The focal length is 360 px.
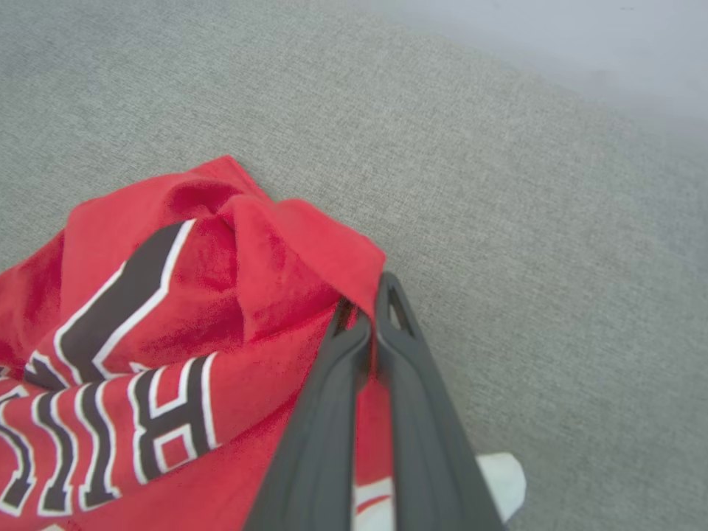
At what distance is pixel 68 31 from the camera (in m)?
0.246

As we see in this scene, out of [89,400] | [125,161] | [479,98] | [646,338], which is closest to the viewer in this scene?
[89,400]

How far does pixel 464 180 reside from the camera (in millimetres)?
206

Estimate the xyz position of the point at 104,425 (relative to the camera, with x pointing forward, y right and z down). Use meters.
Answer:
(0.115, -0.079, 0.051)

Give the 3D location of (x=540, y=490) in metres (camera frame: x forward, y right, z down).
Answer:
(0.157, 0.084, 0.102)

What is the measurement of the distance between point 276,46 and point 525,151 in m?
0.179

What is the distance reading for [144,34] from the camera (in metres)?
0.245

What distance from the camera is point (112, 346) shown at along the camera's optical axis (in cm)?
11.2

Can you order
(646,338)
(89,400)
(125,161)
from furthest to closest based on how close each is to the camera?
(125,161), (646,338), (89,400)

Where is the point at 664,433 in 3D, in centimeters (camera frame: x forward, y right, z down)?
(16.4, 15.1, 8.2)

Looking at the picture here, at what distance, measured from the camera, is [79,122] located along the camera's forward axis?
219 mm

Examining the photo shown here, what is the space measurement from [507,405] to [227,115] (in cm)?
22.4

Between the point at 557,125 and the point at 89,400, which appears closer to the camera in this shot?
the point at 89,400

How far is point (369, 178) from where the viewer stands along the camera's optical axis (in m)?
0.206

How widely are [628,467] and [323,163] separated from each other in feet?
0.718

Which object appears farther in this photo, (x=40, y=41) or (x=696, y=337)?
(x=40, y=41)

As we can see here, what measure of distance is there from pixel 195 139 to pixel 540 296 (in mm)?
214

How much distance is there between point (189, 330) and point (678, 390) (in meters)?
0.226

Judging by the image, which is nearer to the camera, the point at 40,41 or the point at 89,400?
the point at 89,400

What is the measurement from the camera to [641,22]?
29.9 cm

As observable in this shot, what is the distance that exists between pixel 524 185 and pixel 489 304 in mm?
78

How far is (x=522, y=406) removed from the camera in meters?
0.167

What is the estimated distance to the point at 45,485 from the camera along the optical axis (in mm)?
119
